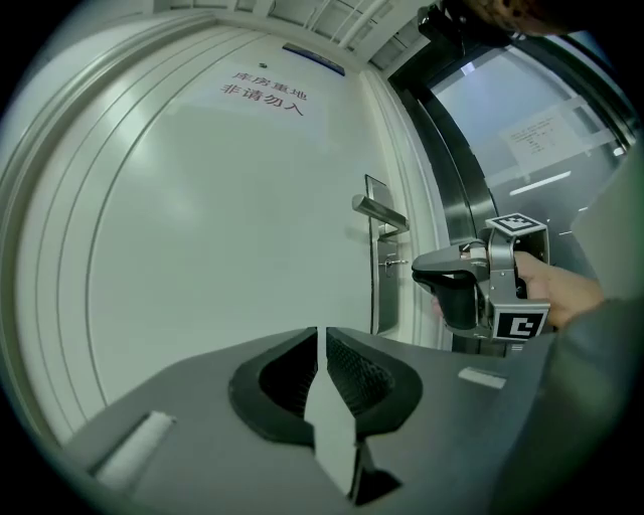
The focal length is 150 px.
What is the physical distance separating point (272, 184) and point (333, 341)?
207mm

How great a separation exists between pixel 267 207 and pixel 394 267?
0.253m

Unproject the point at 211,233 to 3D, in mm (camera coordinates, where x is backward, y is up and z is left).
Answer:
(-154, 26, 129)

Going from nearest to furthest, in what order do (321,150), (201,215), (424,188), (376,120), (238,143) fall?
1. (201,215)
2. (238,143)
3. (321,150)
4. (424,188)
5. (376,120)

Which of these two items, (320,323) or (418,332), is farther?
(418,332)

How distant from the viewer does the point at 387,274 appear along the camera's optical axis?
0.274 metres

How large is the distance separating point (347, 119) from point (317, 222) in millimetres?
344

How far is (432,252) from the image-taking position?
19.6cm

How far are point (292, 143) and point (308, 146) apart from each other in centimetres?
3.1

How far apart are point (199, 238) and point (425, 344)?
0.435 meters

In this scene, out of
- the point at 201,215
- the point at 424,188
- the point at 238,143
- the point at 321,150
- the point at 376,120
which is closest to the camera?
the point at 201,215

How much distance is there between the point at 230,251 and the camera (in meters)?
0.162

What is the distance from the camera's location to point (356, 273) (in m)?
0.246

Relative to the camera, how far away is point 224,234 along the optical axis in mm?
161

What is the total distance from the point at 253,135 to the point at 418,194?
1.255 feet

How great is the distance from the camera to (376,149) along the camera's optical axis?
0.355 m

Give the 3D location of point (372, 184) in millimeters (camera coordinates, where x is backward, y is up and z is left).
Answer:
(-304, 156, -109)

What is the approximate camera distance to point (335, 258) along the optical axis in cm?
23.1

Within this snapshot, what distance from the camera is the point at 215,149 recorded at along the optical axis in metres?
0.164

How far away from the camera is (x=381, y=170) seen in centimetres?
34.2

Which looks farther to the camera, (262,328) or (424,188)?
(424,188)

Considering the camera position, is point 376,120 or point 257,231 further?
point 376,120

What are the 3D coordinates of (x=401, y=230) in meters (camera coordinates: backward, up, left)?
(-0.257, 0.046, -0.145)
